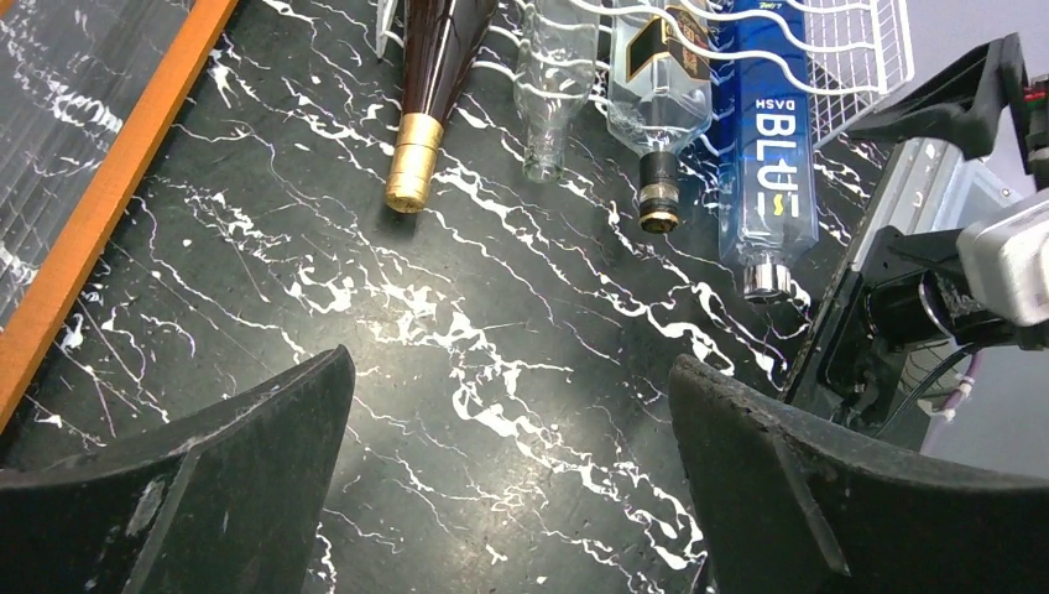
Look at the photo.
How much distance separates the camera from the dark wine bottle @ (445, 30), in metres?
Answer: 0.379 metres
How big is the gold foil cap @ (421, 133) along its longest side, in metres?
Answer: 0.068 metres
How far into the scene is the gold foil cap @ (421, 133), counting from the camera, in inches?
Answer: 14.1 inches
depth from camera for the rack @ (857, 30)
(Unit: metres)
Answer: 0.416 metres
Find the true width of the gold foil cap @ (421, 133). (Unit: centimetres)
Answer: 2.8 centimetres
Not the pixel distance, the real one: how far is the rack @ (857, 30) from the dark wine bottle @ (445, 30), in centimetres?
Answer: 32.2 centimetres
